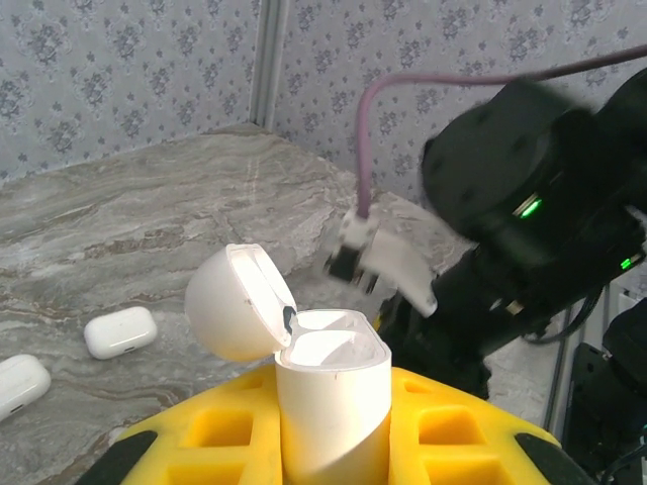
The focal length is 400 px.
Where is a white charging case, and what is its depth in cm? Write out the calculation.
Position in the image: (119, 332)
Opposite edges: (114, 313), (127, 352)
Size in pixels = √((127 - 114)² + (352 - 313)²) = 41 px
True size ≈ 4.0 cm
Depth = focal length × true size / size in pixels = 400 × 4.0 / 41 = 39.0 cm
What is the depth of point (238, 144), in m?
0.774
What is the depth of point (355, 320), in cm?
8.8
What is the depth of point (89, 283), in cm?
42.5
